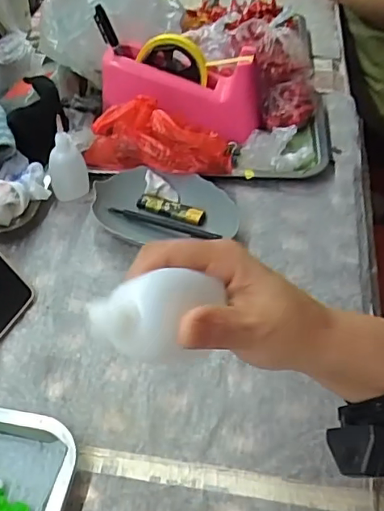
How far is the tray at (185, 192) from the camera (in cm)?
57.6
